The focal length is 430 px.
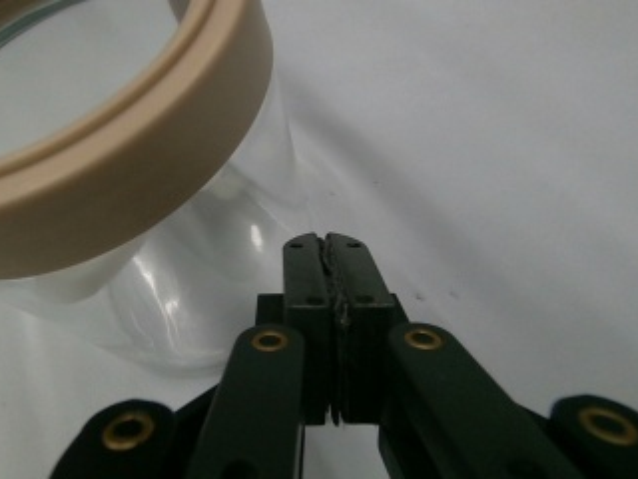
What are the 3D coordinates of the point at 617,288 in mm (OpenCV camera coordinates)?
(85, 14, 131)

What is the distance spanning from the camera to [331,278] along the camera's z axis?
0.291ft

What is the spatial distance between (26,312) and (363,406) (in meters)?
0.134

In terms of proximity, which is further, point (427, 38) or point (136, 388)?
point (427, 38)

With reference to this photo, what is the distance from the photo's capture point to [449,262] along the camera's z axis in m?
0.140

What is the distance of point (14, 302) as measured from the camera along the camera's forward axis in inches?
5.86

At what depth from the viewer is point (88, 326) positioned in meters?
0.139

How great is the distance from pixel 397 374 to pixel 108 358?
10.9 centimetres

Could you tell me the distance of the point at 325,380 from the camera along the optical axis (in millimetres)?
76

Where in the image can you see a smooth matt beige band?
(110, 174)

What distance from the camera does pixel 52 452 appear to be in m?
0.124

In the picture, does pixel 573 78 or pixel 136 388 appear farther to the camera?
pixel 573 78

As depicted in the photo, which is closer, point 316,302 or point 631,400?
point 316,302

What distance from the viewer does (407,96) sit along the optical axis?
6.91 inches

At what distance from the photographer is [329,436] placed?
0.119m

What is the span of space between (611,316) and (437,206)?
58 mm

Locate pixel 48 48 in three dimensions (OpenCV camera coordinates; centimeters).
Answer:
(-14.5, -10.2, 22.0)

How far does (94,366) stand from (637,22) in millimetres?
239
